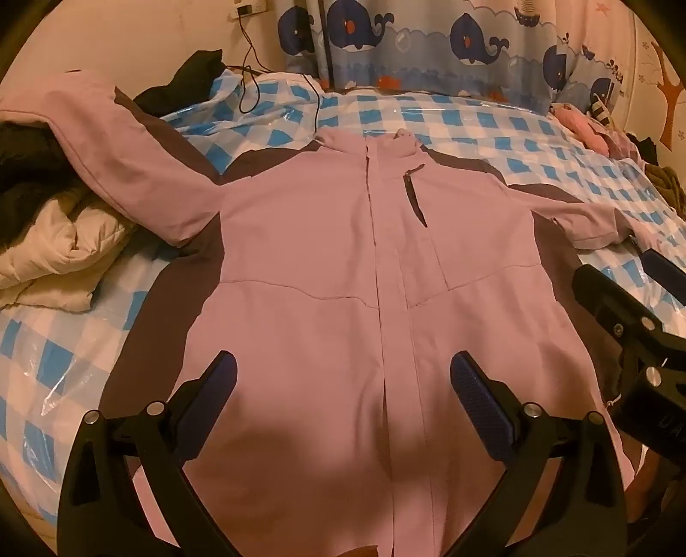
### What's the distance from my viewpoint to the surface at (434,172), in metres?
0.41 m.

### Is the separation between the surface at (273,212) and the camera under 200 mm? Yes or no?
No.

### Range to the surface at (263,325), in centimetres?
22 cm.

